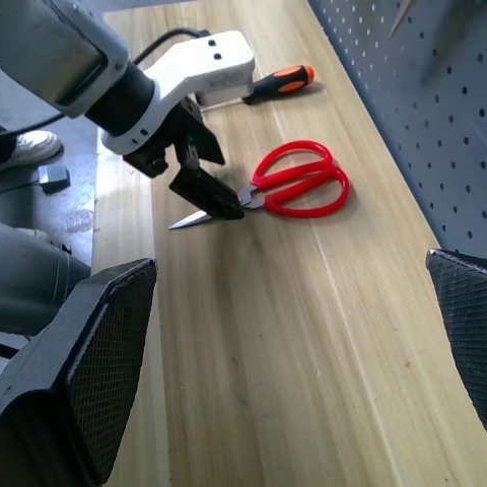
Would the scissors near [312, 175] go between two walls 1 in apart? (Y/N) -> N
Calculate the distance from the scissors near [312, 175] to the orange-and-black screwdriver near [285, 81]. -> 5.1 in
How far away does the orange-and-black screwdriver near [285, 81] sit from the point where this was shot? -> 17.4 in
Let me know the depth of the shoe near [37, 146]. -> 50.5 in
